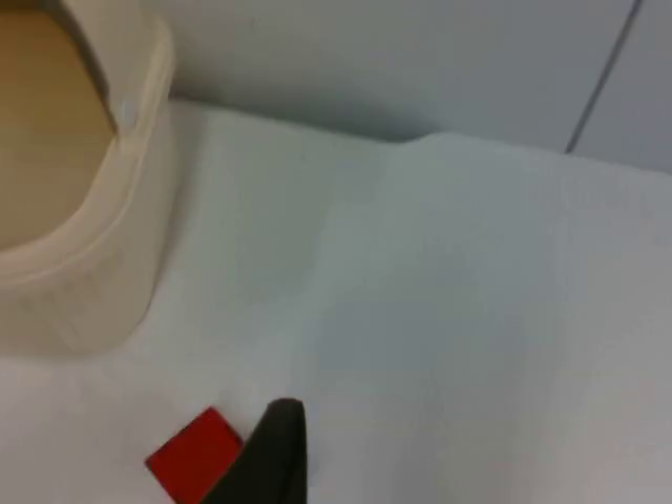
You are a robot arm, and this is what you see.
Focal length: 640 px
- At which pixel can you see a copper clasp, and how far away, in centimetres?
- Not in frame.
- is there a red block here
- Yes.
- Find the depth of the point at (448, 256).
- 51.1 cm.
